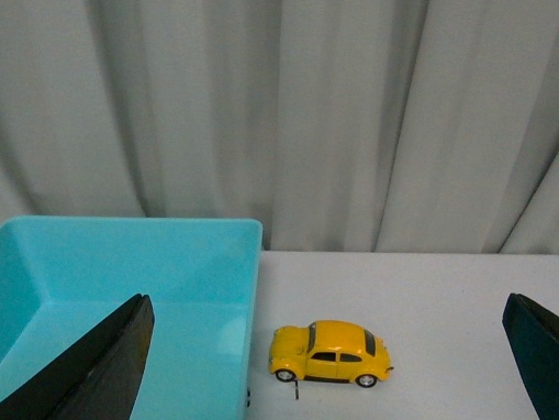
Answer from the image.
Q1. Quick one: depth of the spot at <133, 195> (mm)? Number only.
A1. 491

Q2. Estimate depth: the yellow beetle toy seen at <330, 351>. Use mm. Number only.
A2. 365

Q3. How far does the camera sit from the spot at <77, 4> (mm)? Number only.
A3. 375

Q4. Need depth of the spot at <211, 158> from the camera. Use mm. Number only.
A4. 456

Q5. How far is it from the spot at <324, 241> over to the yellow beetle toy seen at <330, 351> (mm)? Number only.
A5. 188

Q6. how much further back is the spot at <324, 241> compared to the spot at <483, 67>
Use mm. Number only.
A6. 143

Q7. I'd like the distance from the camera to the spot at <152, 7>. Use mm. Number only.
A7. 379

